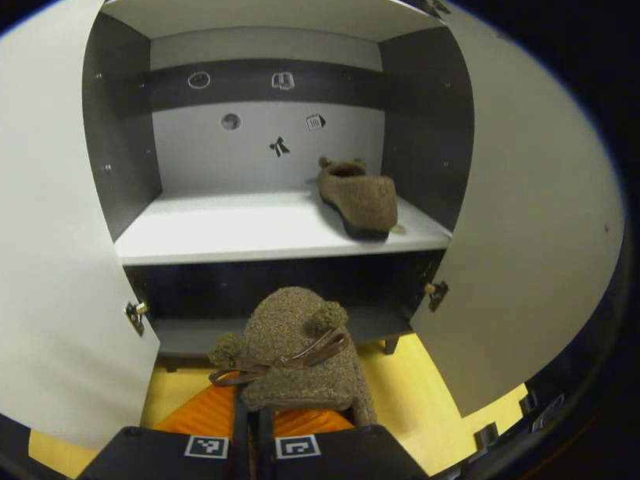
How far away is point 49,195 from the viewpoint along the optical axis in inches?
4.13

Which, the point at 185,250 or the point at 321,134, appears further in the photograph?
the point at 321,134

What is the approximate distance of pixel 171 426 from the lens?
0.059 metres

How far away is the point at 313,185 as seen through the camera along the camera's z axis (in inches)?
21.09

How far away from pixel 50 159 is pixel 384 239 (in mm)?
369

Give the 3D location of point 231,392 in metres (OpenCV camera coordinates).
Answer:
(-0.038, 0.086, 0.096)

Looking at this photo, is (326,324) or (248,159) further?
(248,159)

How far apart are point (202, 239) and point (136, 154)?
219 mm

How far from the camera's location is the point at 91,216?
16.9cm

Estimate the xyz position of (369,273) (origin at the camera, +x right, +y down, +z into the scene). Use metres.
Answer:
(0.115, 0.083, 0.561)

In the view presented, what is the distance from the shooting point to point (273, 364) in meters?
0.107

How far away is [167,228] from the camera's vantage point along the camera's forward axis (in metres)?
0.301

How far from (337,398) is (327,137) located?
0.517 metres

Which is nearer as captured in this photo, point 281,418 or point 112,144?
point 281,418

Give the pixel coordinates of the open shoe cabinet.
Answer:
[261, 5]

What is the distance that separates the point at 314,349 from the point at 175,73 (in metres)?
0.541

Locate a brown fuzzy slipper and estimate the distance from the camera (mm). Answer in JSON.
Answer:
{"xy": [292, 353], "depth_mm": 115}

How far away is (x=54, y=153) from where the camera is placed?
103 millimetres

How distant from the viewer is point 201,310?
1.297 ft
